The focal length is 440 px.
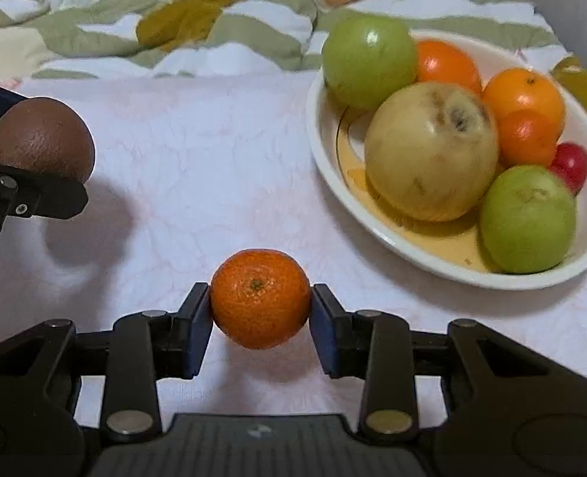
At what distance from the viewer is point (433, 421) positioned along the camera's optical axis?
0.171 m

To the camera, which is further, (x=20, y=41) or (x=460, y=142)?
(x=20, y=41)

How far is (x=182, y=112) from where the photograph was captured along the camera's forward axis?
276 millimetres

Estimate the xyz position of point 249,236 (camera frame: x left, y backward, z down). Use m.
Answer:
(0.023, -0.230, -0.001)

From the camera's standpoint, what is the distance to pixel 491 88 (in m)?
0.247

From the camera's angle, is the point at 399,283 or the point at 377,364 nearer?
the point at 377,364

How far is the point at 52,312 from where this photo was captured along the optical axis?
19.9 cm

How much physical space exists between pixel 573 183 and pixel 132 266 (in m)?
0.260

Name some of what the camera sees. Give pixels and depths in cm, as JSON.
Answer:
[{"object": "pale pink-patterned cloth", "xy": [193, 181], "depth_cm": 24.7}, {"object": "white bowl", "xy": [548, 276], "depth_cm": 18.4}, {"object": "small mandarin", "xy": [261, 306], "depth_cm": 13.1}]

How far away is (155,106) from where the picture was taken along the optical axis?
27.9cm

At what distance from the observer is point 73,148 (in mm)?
172

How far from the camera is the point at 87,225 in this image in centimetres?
22.8

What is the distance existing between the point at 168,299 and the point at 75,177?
74mm

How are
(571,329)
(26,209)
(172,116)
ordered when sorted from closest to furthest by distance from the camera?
(26,209), (571,329), (172,116)

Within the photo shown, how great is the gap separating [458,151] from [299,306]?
11.0 centimetres

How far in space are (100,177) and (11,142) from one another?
89 mm

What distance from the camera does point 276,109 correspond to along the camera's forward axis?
0.914 ft

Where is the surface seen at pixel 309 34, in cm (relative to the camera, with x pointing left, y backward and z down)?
(-2.9, -64.1, -31.8)
